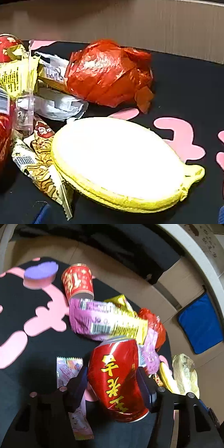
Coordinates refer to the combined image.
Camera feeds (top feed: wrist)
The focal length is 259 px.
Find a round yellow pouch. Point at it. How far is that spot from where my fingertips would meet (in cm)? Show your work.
Where the fingertips would meet: pixel (138, 207), depth: about 12.9 cm
Round yellow pouch: pixel (120, 162), depth: about 20.1 cm
Forward = object depth - fingertip depth = 20.1 - 12.9 = 7.2 cm
Right of the fingertips: about -1.3 cm
Down from the fingertips: about -1.6 cm
Distance = sqrt(forward^2 + right^2 + down^2) = sqrt(7.2^2 + (-1.3)^2 + (-1.6)^2) = 7.5 cm
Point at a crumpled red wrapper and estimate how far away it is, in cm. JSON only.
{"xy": [108, 78], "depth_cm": 26.3}
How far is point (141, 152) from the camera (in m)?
0.214
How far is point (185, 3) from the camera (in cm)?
35.3
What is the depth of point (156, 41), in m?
0.411
